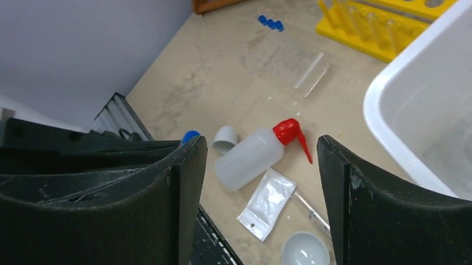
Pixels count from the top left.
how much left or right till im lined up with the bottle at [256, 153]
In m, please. left: 0.011 meters
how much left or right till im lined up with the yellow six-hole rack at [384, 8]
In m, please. right: 0.167 meters
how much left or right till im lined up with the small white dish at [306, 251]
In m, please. right: 0.055 meters
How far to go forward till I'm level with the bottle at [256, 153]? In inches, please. ~5.5 inches
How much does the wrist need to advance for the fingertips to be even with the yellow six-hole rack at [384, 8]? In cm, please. ~27.5 centimeters
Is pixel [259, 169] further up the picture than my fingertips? no
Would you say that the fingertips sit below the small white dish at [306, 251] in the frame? no
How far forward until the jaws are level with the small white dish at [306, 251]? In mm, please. ~8 millimeters
